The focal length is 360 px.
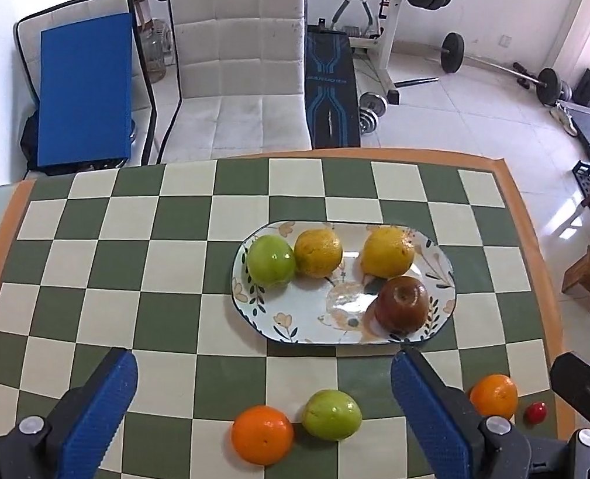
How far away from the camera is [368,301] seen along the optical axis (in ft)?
1.369

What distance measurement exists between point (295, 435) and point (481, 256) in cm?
35.3

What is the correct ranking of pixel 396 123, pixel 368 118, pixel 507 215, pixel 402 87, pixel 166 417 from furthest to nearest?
pixel 402 87 → pixel 396 123 → pixel 368 118 → pixel 507 215 → pixel 166 417

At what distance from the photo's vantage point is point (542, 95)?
212.4cm

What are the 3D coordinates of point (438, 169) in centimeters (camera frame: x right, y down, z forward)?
(24.0, -11.6, 55.5)

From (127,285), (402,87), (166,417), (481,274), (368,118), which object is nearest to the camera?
(166,417)

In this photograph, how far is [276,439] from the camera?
0.305 metres

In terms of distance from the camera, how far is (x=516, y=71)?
7.303 ft

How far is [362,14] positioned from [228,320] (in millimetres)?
2181

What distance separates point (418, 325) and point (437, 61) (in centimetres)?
247.6

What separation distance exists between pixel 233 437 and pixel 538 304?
455 millimetres

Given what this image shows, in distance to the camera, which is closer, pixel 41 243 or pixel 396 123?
pixel 41 243

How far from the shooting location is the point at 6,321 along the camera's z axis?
364mm

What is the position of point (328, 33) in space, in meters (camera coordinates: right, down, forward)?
(0.220, -1.198, 1.831)

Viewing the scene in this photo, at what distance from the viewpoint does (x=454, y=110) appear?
1.897 m

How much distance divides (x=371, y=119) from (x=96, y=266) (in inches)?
56.48

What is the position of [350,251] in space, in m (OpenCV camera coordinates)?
(0.070, 0.015, 0.448)

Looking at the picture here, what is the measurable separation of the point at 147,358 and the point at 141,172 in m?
0.287

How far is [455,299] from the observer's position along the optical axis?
1.332ft

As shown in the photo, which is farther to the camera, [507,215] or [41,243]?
[507,215]

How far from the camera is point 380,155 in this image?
1.833 feet

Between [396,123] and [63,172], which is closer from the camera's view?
[63,172]

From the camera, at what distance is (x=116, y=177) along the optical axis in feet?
1.639
